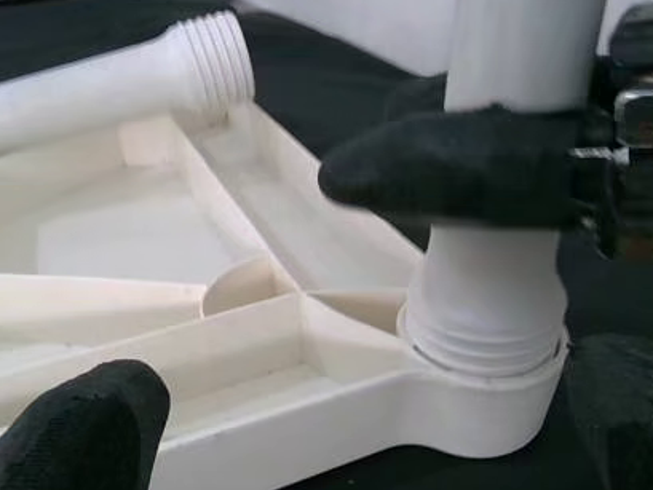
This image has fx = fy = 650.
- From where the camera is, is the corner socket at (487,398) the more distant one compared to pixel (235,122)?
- No
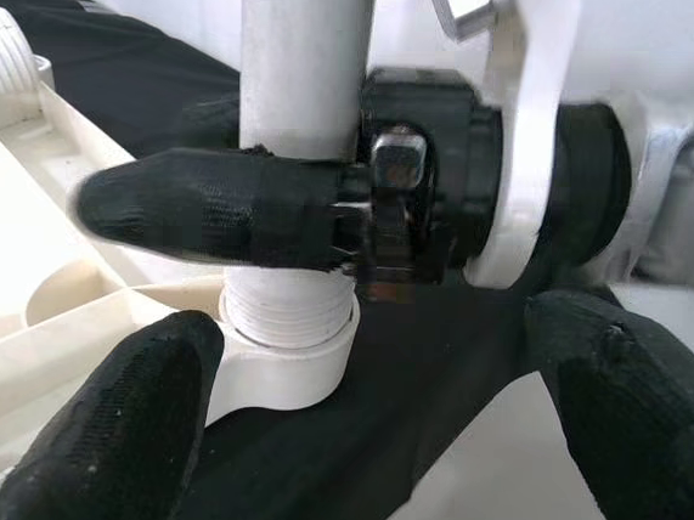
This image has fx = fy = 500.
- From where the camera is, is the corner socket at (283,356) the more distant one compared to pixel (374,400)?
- No
